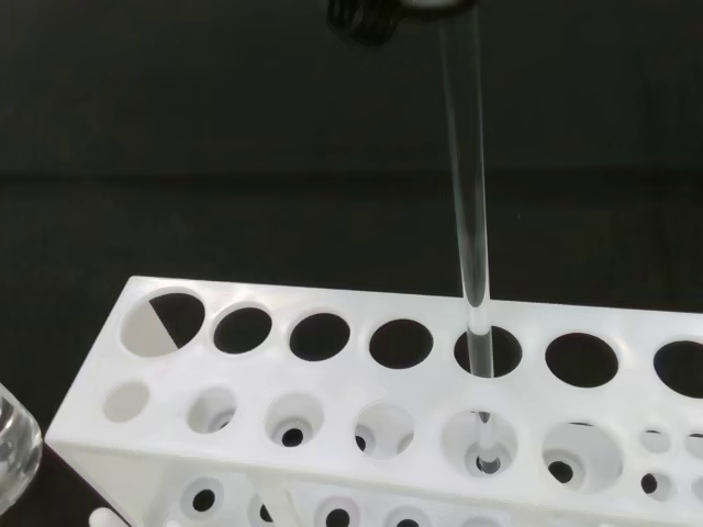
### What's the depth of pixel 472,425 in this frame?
20.7 cm

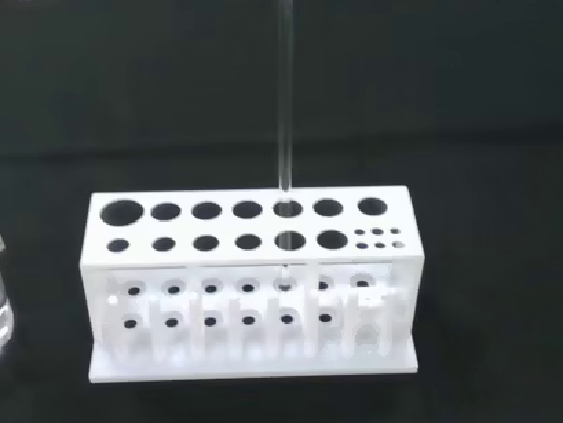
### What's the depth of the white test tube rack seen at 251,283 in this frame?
58.4 cm

